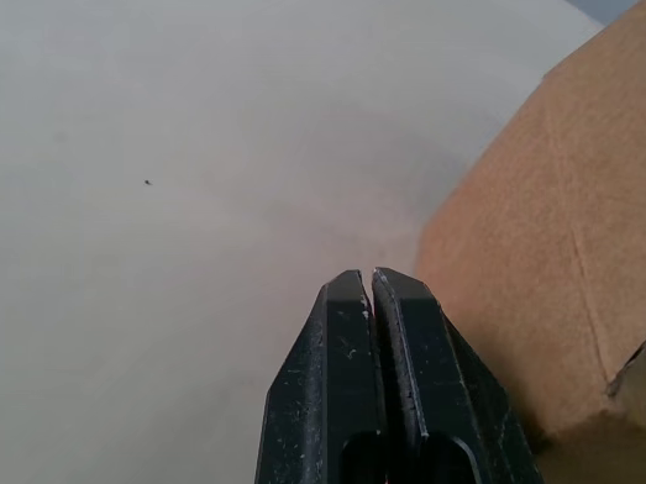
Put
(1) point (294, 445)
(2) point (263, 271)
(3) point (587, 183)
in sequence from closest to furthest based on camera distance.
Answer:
(1) point (294, 445), (3) point (587, 183), (2) point (263, 271)

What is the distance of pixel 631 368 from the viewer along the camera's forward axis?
0.198 feet

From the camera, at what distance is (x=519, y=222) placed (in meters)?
0.094

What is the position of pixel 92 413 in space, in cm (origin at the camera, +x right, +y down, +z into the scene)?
(-4.4, 3.3, 9.2)

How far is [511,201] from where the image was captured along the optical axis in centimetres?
10.2

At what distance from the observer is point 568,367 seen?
0.064 meters

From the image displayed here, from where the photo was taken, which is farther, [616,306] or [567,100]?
[567,100]

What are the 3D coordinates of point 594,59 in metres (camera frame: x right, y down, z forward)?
(0.058, -0.039, 0.104)

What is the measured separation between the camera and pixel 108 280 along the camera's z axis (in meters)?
0.112

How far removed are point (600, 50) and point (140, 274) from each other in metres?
0.115

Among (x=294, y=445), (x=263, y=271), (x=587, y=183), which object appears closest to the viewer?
(x=294, y=445)

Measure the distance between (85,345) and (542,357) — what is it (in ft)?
0.285

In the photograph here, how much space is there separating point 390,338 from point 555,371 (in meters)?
0.023

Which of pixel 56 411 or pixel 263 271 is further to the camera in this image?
pixel 263 271

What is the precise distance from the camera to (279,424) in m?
0.061

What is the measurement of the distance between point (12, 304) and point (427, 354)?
0.283ft

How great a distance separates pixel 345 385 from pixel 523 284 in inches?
1.50

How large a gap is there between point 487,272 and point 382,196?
74mm

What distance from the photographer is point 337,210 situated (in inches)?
6.12

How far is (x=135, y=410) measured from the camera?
0.312ft

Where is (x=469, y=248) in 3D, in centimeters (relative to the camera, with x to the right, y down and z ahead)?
(3.4, 0.2, 11.2)

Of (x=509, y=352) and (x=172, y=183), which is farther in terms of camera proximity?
(x=172, y=183)

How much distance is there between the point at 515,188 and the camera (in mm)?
105
